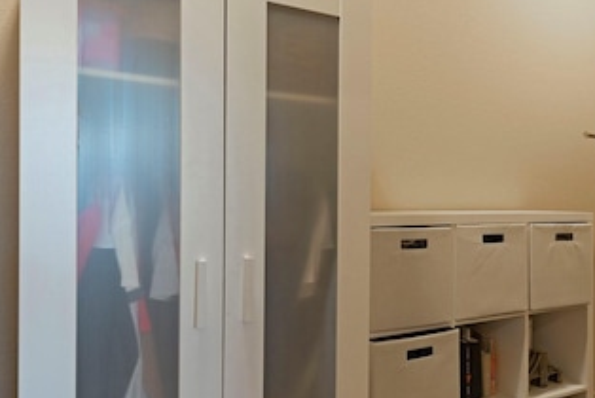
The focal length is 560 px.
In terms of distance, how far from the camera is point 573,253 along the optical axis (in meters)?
2.23

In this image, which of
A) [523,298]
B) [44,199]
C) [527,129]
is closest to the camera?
[44,199]

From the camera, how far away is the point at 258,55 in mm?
1484

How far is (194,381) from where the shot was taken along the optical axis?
4.70ft

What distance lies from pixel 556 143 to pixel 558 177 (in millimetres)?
178

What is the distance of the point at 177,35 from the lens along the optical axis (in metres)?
1.43

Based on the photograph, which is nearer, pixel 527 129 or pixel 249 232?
pixel 249 232

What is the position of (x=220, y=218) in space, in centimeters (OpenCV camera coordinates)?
(-18, 5, 145)

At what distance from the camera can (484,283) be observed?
205cm

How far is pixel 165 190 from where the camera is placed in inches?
56.2

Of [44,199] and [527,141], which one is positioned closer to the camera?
[44,199]

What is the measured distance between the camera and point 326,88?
1.58 m

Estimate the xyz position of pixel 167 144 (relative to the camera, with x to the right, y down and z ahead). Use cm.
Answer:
(-30, -13, 143)

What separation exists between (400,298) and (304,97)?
775 millimetres

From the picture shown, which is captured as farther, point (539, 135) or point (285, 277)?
point (539, 135)

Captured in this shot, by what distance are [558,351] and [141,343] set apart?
1.87 m

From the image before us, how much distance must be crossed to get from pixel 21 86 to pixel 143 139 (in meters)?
0.25

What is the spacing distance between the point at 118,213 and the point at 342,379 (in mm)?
733

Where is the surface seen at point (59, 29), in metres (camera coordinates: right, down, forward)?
(-0.49, -0.36, 1.33)

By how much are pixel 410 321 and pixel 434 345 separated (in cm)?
13

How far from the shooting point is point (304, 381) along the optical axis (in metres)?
1.56

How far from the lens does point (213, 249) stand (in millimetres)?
1448

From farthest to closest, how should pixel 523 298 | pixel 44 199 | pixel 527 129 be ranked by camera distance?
pixel 527 129
pixel 523 298
pixel 44 199
